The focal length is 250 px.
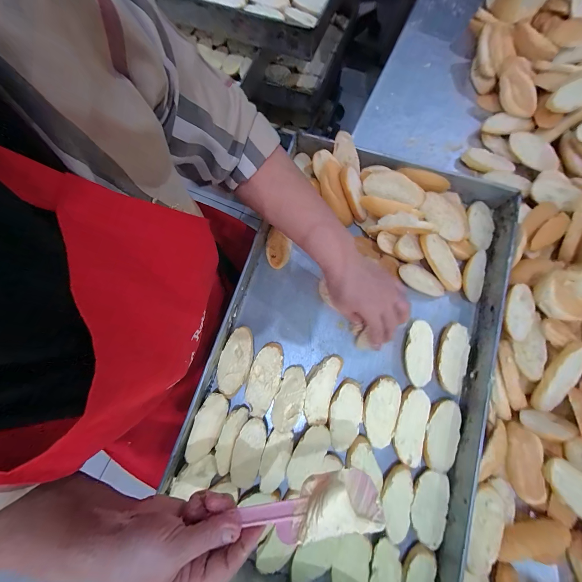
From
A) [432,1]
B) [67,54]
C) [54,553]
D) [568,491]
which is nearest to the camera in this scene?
[67,54]

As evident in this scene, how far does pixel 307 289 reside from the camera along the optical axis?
1.317ft

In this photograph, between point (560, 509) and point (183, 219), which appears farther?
point (560, 509)

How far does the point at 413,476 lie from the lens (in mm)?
335

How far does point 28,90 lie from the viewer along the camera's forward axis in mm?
107

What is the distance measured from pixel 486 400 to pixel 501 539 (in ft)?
0.527

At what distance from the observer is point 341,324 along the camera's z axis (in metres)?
0.386

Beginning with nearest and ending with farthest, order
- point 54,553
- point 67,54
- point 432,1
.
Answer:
point 67,54
point 54,553
point 432,1

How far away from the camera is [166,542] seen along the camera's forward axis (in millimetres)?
199

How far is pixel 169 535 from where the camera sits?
20.4 cm

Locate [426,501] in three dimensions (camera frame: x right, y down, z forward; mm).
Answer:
(176, 273, 327)

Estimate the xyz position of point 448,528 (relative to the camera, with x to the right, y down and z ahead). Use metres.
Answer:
(0.196, 0.295, 0.312)

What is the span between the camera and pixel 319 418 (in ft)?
1.144

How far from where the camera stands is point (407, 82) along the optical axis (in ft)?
1.651

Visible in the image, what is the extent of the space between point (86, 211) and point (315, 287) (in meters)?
0.303

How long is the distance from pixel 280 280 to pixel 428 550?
1.319ft

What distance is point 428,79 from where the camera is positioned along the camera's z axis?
510 mm

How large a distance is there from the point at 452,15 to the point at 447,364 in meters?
0.744

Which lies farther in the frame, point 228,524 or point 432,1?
point 432,1

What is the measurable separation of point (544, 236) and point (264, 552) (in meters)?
0.580

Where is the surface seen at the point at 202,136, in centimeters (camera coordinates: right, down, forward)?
(-7.9, -13.8, 22.4)

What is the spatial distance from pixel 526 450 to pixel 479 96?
1.990 feet
